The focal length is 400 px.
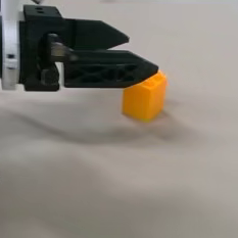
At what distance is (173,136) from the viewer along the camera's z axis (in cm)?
36.0

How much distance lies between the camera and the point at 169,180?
312mm

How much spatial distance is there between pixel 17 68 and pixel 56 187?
92 mm

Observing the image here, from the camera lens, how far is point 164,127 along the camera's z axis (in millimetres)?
369

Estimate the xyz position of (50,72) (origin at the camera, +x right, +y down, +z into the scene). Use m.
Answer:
(-0.049, -0.033, 0.287)

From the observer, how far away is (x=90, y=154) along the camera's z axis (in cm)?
33.1

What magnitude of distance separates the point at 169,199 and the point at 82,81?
10.7 cm

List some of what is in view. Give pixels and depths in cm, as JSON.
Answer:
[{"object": "yellow-orange cube", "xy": [145, 96], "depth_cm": 36.0}]

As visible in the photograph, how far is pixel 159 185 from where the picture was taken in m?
0.307

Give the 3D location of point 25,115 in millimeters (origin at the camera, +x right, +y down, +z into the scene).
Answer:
(-87, -4, 374)

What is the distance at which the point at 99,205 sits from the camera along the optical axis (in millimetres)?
286

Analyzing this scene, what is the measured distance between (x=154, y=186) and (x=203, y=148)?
0.217 feet

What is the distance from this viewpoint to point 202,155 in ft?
1.112

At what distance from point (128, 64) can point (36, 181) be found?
112 millimetres

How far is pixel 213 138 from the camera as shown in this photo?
14.18 inches
